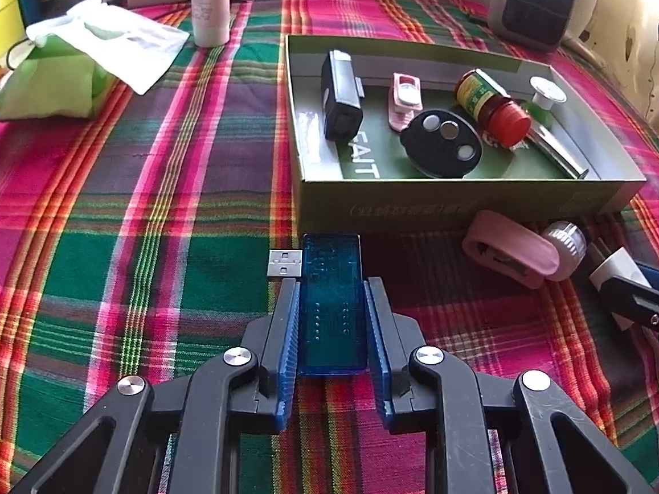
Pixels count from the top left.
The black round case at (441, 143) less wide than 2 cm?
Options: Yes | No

No

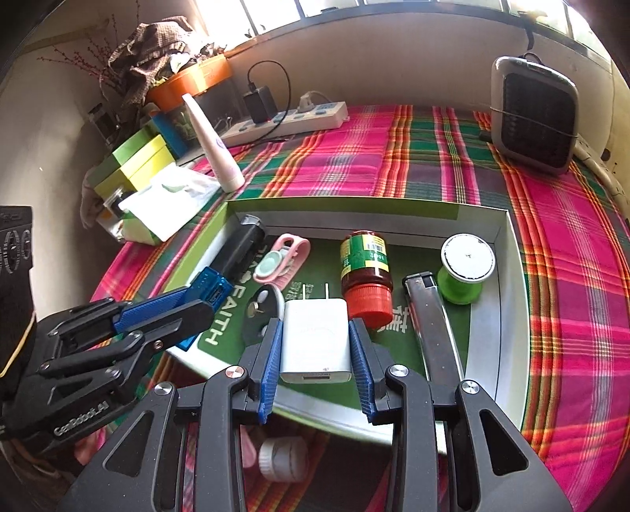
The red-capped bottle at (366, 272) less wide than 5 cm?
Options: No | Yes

Yes

